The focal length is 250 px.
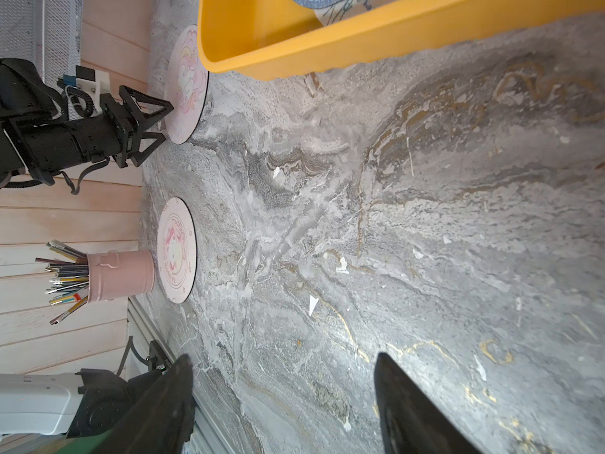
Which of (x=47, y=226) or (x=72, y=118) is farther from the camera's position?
(x=47, y=226)

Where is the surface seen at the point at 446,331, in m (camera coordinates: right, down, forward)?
(0.092, 0.062, 0.170)

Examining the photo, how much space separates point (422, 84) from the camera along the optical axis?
0.177 metres

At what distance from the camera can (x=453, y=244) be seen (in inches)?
6.55

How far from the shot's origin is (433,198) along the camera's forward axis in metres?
0.173

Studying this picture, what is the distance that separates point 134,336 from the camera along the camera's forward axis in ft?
2.127

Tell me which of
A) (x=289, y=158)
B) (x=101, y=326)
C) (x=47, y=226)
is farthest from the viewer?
(x=101, y=326)

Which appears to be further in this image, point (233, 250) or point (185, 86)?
point (185, 86)

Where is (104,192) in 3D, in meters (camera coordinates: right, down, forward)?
(-0.476, -0.079, 0.580)

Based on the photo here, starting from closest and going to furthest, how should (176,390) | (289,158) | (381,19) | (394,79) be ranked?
(176,390) → (381,19) → (394,79) → (289,158)

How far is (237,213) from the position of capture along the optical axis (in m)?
0.329

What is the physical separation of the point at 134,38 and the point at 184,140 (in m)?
0.335

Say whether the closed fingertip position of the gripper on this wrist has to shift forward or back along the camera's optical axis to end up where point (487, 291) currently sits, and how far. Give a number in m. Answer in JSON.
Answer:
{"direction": "forward", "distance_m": 0.060}

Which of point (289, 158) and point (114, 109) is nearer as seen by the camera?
point (289, 158)

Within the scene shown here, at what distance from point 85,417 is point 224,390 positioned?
187 mm

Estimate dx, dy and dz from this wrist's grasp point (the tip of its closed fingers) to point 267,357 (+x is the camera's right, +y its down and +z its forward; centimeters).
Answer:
(-3.6, 8.9, 19.4)

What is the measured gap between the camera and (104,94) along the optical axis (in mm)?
358

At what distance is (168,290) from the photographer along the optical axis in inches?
19.02

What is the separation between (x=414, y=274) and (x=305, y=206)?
0.368 feet

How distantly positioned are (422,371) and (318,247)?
0.117 m

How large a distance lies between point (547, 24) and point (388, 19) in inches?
3.17

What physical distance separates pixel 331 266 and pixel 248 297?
0.133 metres

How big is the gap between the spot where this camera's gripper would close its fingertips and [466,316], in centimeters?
12.4

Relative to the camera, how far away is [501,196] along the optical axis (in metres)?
0.151

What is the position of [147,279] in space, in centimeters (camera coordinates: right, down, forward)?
(-34.0, 10.7, 53.5)

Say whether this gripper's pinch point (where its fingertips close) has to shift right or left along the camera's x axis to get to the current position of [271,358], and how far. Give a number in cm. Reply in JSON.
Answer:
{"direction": "left", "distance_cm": 3.0}

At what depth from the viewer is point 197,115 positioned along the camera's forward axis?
0.404 metres
